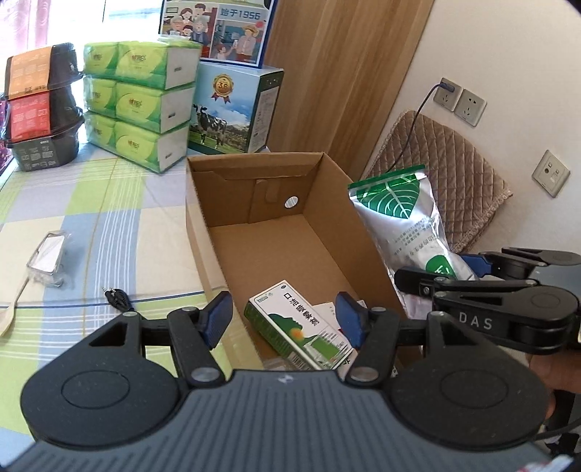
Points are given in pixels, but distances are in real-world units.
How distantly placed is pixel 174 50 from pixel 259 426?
464 mm

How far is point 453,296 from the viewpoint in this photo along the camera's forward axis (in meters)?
0.123

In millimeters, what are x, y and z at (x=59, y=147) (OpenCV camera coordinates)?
(-455, -167, 386)

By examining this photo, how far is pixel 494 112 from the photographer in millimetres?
501

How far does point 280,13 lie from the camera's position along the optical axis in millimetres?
475

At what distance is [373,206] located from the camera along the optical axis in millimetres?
232

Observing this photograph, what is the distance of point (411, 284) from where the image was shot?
178 mm

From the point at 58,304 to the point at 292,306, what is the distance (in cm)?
30.3

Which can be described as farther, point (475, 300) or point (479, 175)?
point (479, 175)

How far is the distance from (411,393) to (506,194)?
2.191 ft

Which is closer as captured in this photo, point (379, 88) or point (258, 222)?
point (258, 222)

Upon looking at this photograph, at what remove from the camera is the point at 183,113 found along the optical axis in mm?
450

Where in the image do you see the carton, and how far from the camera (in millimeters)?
(254, 170), 366 millimeters

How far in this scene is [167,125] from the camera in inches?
16.70

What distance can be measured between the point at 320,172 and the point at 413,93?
0.589 meters

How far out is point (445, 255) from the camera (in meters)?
0.170

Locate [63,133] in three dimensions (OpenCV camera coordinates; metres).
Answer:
(-0.433, -0.191, 0.370)

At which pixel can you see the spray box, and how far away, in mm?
(297, 324), 265 mm

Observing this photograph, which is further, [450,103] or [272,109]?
[450,103]
